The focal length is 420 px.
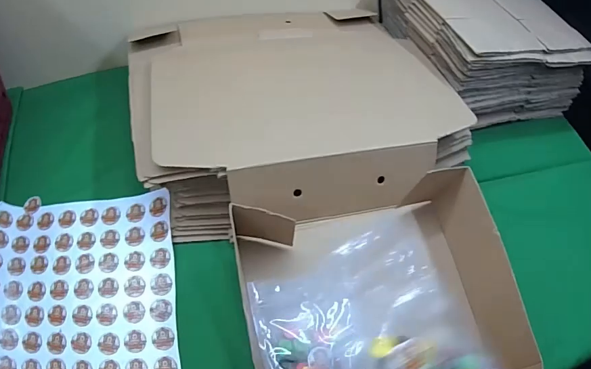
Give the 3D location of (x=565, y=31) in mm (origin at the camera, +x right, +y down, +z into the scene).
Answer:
(582, -343, 721)

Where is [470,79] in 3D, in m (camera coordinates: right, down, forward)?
(0.298, -0.184, 0.654)

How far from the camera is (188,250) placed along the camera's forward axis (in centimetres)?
54.7

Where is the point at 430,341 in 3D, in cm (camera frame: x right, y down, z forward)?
(12.0, 13.8, 33.6)

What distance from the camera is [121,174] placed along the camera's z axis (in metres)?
0.625

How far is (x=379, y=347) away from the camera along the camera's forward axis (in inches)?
13.44

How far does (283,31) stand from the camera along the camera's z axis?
0.744 meters

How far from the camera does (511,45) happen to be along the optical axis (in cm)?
64.5

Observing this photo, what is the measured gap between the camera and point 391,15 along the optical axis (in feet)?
2.742

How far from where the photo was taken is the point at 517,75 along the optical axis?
2.271 feet

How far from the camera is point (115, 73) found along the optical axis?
2.444ft

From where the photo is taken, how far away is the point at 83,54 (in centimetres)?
72.7
